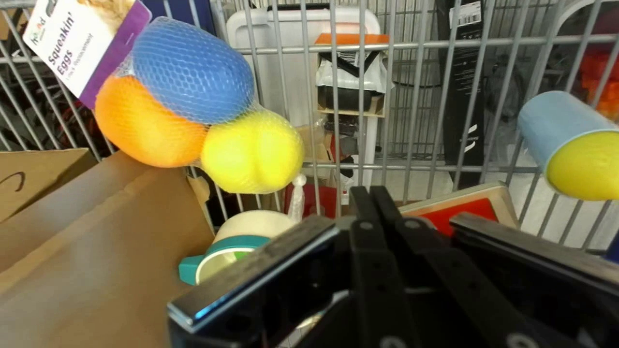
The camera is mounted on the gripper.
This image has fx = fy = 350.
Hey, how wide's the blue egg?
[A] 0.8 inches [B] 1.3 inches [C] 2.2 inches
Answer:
[C]
